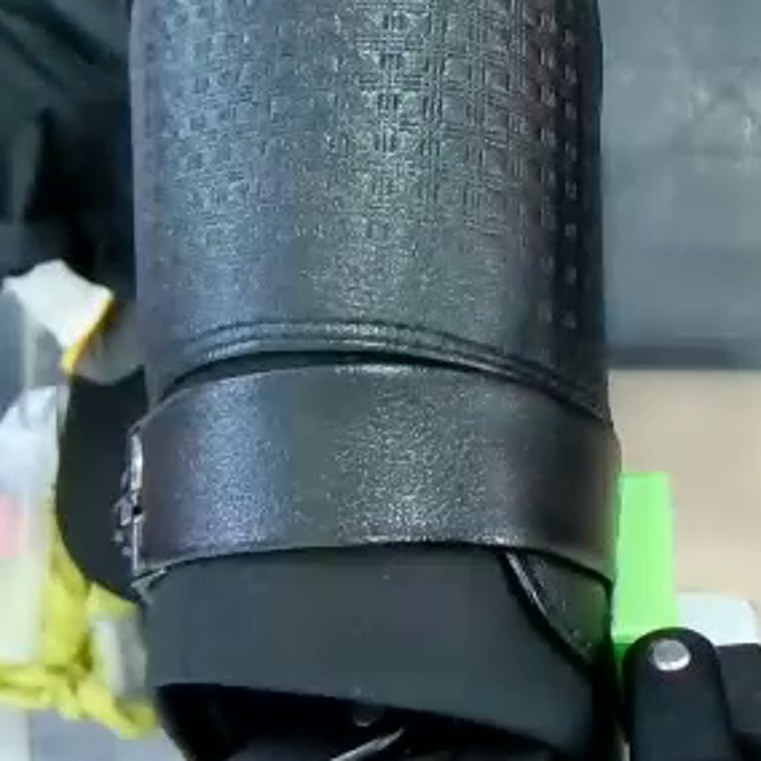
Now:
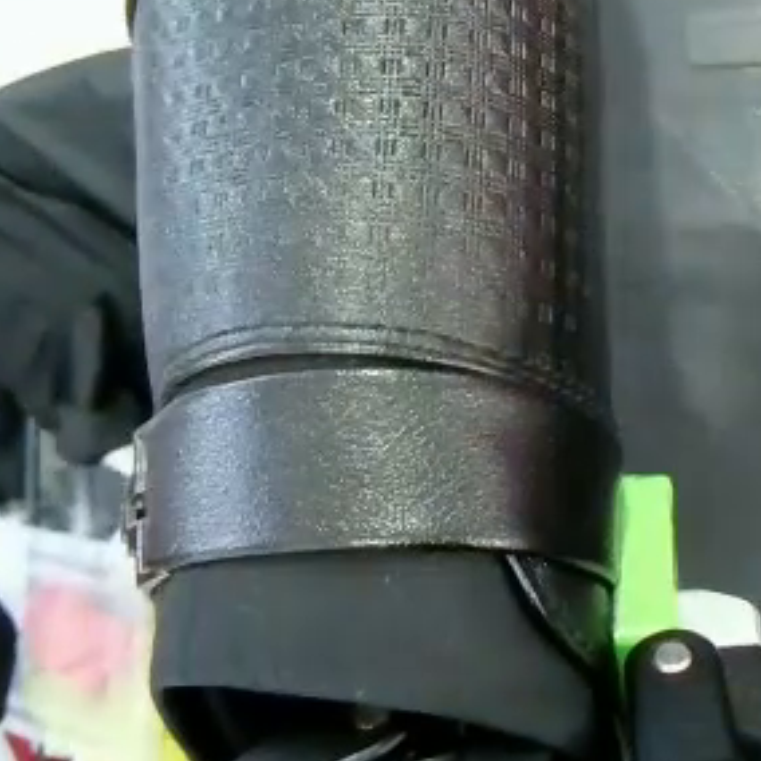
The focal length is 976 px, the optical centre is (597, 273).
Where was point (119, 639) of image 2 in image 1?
[4, 521]
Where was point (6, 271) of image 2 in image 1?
out of view
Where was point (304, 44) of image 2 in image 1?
moved
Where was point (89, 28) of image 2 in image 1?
out of view
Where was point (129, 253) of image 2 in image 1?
[79, 72]
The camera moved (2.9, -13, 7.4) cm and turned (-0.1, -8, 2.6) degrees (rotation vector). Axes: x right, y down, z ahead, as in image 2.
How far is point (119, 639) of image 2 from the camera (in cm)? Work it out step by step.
Match in image 1: (4, 521)
Lens distortion: too large to triangulate
Depth ≈ 117.3 cm
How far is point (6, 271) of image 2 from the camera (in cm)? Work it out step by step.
Match in image 1: out of view, so can't triangulate
Depth ≈ 66.9 cm
